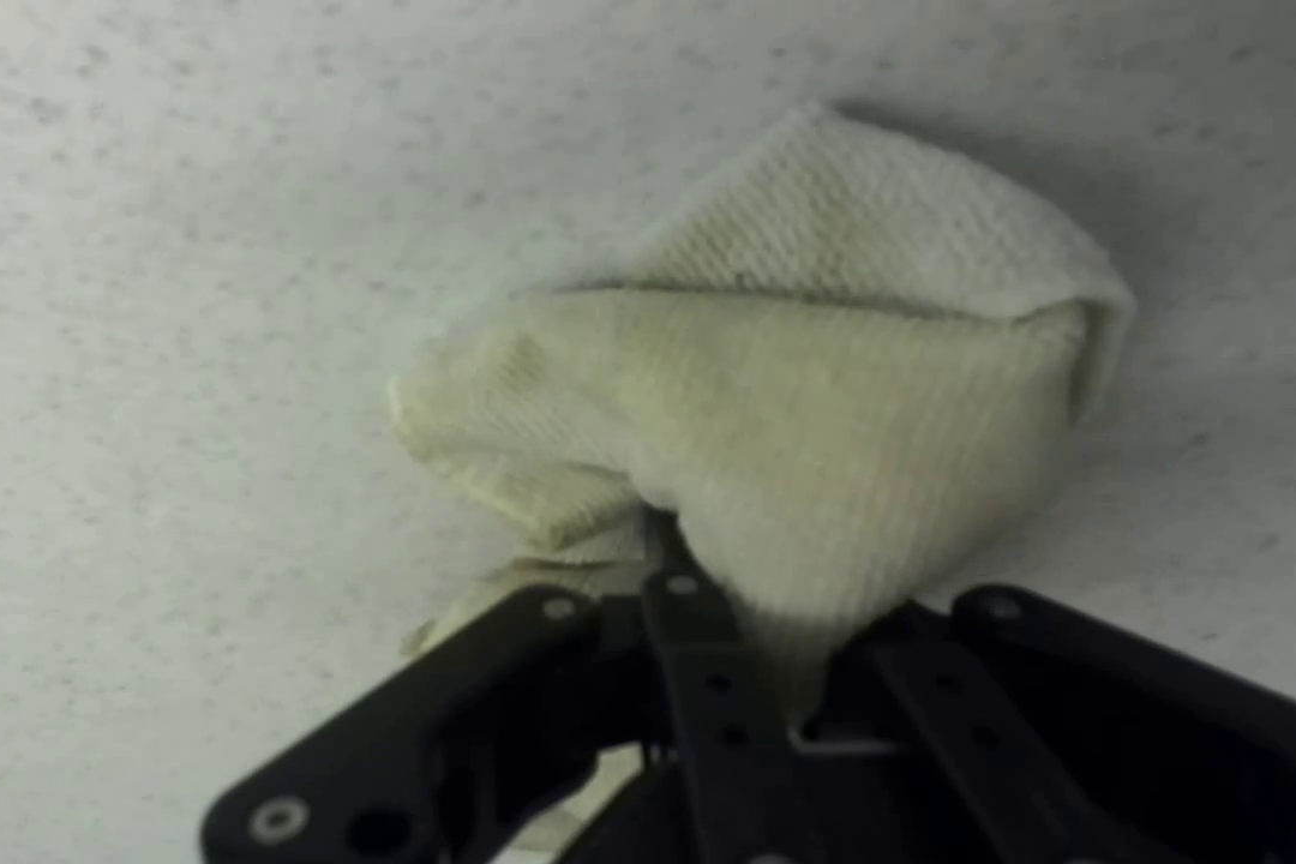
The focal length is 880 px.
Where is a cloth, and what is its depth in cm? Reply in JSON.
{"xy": [819, 379], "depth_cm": 13.4}
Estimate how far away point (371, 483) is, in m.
0.180
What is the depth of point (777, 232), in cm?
13.9
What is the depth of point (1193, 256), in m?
0.142
